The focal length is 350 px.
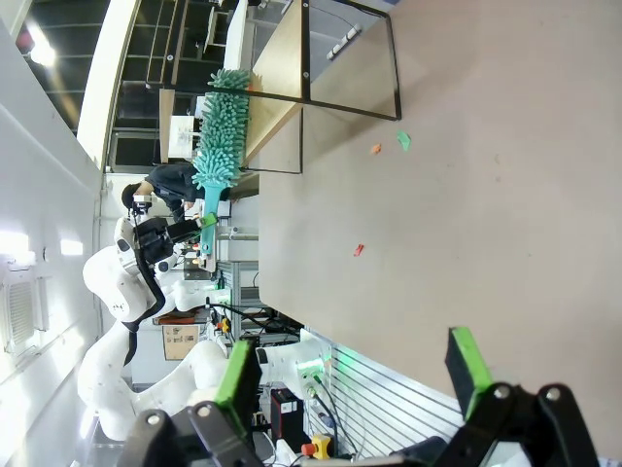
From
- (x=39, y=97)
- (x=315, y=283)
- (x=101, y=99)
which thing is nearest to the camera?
(x=315, y=283)

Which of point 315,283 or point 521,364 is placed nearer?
point 521,364

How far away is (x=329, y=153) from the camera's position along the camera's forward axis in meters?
0.72

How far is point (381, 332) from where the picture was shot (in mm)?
541

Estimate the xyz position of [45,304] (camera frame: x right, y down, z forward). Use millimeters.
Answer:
(-2773, 664, 2820)

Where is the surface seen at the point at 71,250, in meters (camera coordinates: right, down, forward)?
(-3.295, 0.143, 3.973)

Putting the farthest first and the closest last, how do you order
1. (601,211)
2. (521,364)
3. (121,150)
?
(121,150)
(521,364)
(601,211)

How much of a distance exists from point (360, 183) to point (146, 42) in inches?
241.67

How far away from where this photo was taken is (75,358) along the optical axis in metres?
3.79

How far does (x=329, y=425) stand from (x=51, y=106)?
13.076 feet

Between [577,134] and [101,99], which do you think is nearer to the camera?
[577,134]

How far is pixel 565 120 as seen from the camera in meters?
0.25

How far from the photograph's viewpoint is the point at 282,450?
3.503ft

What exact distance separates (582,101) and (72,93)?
6361 millimetres

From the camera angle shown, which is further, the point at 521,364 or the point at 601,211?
the point at 521,364

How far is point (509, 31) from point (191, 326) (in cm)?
359.7

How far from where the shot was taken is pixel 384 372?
2.497 ft

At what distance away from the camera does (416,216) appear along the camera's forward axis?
1.532ft

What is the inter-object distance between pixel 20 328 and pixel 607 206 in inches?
143.36

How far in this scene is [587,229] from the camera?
9.43 inches

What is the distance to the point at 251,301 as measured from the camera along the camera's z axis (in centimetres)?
249.2

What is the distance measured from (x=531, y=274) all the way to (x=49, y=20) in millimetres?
7157

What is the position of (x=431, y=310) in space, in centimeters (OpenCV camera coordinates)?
(15.8, 9.3, 43.5)
